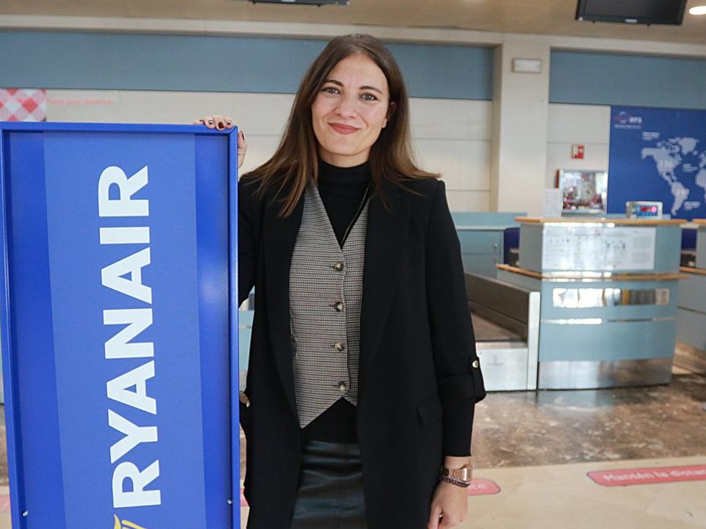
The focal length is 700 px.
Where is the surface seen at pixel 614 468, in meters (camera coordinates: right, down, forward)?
(1.24, 0.97, 3.34)

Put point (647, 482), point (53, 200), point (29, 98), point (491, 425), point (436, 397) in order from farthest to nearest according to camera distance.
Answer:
point (29, 98) → point (491, 425) → point (647, 482) → point (436, 397) → point (53, 200)

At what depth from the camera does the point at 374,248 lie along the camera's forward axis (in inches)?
47.6

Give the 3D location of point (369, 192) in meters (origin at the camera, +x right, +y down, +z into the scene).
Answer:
(0.03, -0.13, 1.27)

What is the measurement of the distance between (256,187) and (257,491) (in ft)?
1.79

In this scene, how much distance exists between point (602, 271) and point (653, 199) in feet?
15.2

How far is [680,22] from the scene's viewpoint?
4648 mm

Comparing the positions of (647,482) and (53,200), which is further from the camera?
(647,482)

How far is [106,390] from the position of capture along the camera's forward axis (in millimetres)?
1066

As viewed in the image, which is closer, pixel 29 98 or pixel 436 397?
pixel 436 397

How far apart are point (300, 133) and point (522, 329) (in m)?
3.79

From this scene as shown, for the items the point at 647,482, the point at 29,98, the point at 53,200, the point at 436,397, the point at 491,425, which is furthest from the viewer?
the point at 29,98

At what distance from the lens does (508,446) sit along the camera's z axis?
3671mm

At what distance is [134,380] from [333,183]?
494 millimetres

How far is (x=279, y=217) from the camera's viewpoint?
1.22m

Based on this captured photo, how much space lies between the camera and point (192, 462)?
3.62 feet

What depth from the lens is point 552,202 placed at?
18.0 feet

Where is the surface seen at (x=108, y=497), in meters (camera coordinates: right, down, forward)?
(-0.38, 0.36, 1.08)

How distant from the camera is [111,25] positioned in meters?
7.32

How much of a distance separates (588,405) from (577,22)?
475cm

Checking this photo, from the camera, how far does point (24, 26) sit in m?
7.25

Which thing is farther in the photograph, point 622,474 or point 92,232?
point 622,474

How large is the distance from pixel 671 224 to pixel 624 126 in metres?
4.27
